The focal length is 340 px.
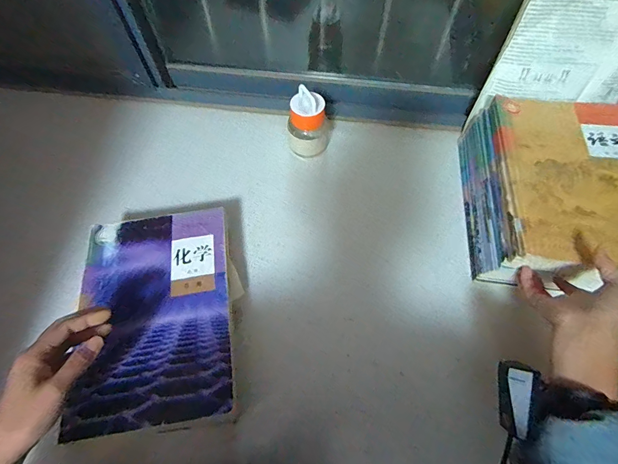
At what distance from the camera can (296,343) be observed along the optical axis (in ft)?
1.710

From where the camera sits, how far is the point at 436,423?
0.460 meters

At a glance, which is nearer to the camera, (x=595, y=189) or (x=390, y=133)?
(x=595, y=189)

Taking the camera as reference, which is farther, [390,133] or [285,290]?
[390,133]

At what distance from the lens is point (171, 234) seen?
0.529 m

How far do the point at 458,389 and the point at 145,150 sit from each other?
28.11 inches

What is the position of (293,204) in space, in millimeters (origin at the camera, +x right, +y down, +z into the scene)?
(-29, -52, 625)

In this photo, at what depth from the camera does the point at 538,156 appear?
1.704ft

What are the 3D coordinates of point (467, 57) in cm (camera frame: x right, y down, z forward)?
(31.3, -34.7, 66.5)

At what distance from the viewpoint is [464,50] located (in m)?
0.657

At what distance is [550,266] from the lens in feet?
1.496

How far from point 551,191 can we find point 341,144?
14.04 inches

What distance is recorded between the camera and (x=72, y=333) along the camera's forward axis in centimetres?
36.1

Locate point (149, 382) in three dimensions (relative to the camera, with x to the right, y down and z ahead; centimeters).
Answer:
(-20.3, 19.1, 43.5)

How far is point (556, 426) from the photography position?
32.7 centimetres

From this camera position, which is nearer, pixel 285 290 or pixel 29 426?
pixel 29 426

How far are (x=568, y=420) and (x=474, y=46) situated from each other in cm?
62.8

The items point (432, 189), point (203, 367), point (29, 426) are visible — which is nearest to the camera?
point (29, 426)

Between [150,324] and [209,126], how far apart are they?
0.440 m

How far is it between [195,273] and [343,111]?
458mm

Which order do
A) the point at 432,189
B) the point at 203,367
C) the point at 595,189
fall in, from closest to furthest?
the point at 203,367 → the point at 595,189 → the point at 432,189

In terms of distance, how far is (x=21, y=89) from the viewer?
0.730 m

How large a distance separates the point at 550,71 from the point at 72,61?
933mm
